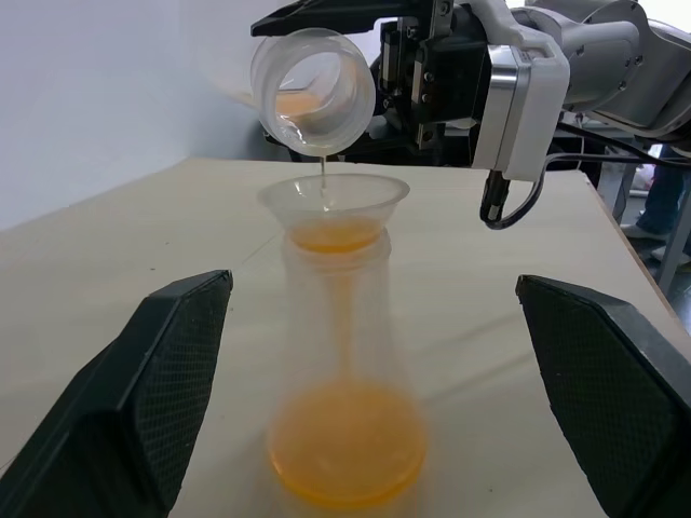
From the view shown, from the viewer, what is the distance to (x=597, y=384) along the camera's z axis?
0.233 ft

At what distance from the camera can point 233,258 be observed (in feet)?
1.46

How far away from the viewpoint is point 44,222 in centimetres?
58.6

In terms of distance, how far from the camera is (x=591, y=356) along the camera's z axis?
0.07 metres

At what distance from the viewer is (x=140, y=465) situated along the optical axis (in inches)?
2.38

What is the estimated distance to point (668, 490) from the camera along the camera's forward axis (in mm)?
60

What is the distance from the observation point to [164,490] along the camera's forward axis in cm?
6.6

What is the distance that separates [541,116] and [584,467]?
12.8 cm

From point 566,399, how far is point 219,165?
32.74 inches

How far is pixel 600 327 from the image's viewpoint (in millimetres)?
71

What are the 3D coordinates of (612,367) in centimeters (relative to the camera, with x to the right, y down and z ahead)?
(4.3, 1.7, 6.8)

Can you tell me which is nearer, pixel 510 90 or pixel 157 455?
pixel 157 455

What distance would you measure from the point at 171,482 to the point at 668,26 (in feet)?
1.05

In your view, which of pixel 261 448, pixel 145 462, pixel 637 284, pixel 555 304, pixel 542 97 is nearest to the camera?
pixel 145 462

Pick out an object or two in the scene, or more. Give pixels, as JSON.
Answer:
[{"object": "funnel", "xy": [333, 202]}, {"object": "bottle", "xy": [343, 368]}]

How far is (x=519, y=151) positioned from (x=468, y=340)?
0.18m

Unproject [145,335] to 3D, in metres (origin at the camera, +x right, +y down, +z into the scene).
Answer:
(-0.031, 0.012, 0.066)

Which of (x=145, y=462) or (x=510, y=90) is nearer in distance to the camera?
(x=145, y=462)
